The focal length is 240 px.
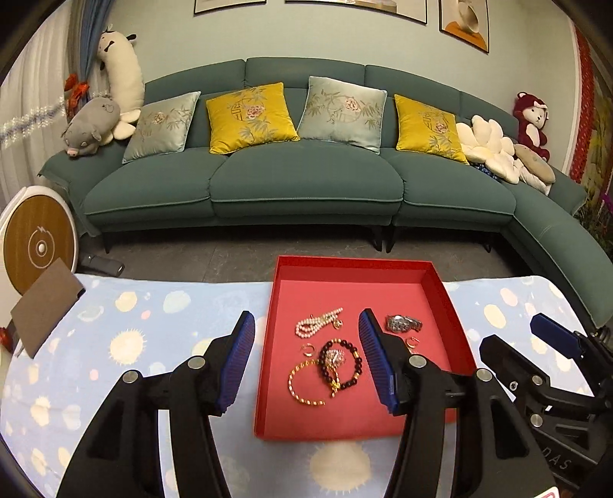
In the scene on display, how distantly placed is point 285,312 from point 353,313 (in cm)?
9.5

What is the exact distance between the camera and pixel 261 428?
182 mm

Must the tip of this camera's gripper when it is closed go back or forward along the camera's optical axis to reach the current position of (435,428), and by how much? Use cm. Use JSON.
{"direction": "back", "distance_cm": 8.3}

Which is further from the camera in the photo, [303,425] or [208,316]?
[208,316]

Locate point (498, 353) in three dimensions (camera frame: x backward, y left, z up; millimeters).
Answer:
(-92, -105, -53)

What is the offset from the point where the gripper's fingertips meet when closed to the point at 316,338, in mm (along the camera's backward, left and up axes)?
(-159, -11, -67)

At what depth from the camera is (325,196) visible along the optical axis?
78.3 cm

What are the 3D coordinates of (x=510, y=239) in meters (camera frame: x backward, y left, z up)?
(-0.894, -1.047, 0.094)

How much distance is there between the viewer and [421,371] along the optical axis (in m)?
0.071

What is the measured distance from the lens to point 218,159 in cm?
88.9

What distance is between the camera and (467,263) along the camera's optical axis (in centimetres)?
101.3

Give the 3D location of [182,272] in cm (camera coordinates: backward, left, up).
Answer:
(-91.1, 53.6, -6.5)

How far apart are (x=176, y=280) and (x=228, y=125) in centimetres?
74.2

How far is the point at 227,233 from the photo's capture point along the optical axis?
1.125m

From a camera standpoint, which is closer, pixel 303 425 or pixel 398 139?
pixel 303 425

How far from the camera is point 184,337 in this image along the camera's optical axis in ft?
0.901

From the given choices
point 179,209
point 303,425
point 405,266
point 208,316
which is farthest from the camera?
point 179,209

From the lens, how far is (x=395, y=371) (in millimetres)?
76

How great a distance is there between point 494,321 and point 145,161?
1.358 meters

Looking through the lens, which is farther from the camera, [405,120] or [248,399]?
[405,120]

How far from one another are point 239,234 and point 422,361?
1.124 meters

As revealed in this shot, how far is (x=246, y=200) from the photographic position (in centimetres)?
77.5

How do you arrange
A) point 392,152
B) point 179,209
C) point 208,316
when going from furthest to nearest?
1. point 392,152
2. point 179,209
3. point 208,316

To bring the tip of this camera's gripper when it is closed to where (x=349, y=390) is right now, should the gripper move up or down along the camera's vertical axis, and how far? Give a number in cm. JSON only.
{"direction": "down", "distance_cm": 11.6}

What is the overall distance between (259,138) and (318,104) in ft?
1.154

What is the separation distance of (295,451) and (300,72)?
151.6 centimetres

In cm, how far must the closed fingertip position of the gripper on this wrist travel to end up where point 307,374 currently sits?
15.6
